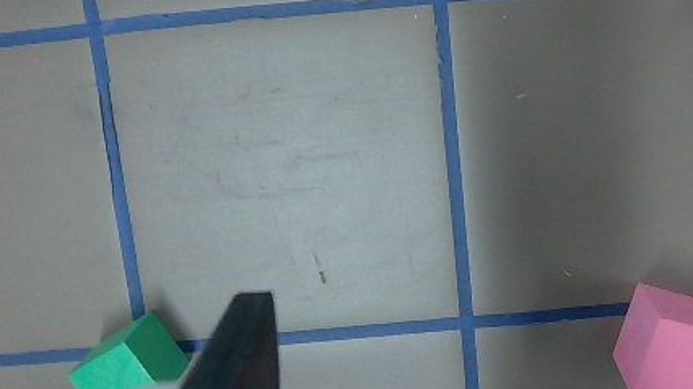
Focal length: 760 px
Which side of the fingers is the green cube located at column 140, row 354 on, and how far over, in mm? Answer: 230 left
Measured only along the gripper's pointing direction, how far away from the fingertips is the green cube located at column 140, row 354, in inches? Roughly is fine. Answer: 13
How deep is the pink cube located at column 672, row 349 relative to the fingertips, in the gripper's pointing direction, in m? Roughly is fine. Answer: 0.31
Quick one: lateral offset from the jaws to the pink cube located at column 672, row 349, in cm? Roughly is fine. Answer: 13 right
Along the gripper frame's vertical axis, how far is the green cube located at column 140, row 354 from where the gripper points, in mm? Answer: 193 down
